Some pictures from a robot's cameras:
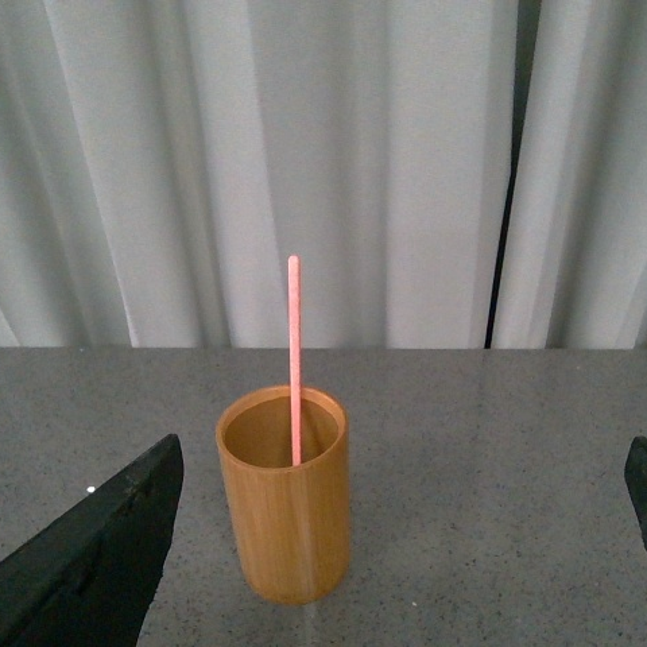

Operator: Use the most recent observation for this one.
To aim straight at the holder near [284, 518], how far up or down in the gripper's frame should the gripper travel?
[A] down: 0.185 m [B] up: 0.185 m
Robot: A
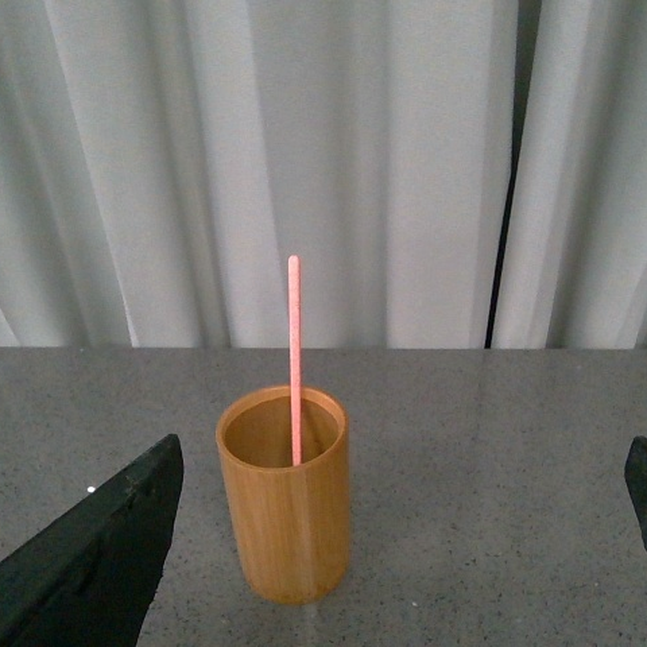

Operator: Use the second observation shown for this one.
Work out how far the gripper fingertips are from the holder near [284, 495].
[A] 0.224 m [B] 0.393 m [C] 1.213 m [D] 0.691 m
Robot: A
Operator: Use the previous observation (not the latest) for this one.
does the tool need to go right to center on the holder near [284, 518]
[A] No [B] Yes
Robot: A
